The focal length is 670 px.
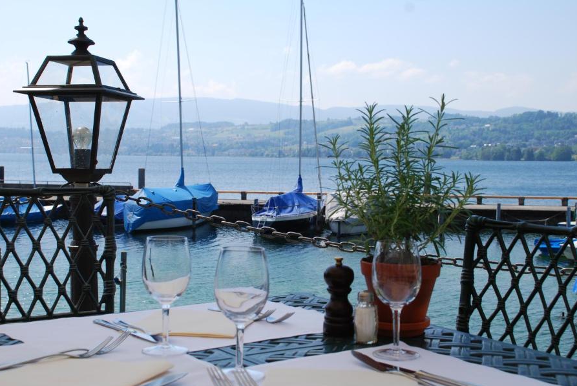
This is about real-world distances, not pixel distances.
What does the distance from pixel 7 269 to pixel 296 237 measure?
1749 centimetres

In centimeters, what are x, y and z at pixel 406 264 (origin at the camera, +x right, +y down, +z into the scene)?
(26, 16, 148)

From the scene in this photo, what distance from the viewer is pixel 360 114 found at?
5.74 ft

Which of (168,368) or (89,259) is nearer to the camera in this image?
(168,368)

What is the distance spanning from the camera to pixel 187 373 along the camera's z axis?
1.34m

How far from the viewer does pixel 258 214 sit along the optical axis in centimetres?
2596

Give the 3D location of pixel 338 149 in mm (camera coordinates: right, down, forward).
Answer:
(133, -116, 1780)

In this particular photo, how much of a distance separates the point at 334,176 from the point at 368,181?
114mm

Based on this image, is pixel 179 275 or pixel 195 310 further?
pixel 195 310

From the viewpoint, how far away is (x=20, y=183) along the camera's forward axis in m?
41.6

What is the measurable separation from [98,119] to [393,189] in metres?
2.29

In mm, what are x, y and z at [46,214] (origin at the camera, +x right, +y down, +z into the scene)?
(-963, 85, 2655)

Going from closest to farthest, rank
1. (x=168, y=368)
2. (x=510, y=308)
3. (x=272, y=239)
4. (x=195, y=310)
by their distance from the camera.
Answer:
1. (x=168, y=368)
2. (x=195, y=310)
3. (x=510, y=308)
4. (x=272, y=239)

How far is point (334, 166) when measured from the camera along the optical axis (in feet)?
5.85

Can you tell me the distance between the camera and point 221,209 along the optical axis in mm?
29037

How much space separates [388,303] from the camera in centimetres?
149

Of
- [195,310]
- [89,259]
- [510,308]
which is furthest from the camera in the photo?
[510,308]

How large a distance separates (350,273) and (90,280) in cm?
129

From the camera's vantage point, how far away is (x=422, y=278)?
171cm

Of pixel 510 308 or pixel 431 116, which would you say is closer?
pixel 431 116

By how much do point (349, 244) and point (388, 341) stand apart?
69.0 inches

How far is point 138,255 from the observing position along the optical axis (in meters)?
22.0

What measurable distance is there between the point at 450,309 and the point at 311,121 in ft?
62.2
